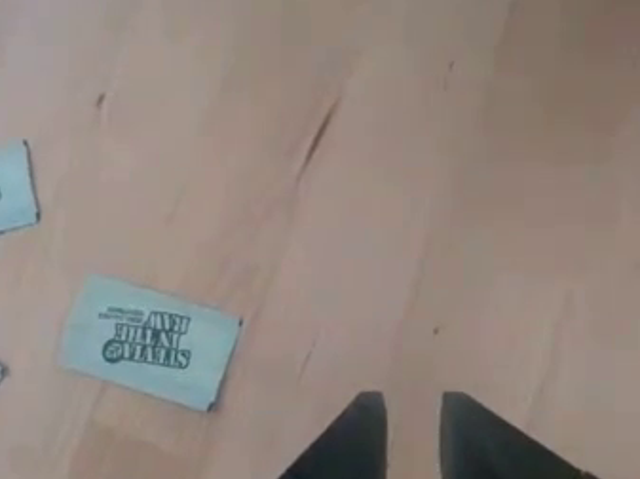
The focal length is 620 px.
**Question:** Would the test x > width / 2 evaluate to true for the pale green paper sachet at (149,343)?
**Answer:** No

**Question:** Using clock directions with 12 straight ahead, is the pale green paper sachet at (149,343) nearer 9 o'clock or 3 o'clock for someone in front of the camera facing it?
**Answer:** 3 o'clock

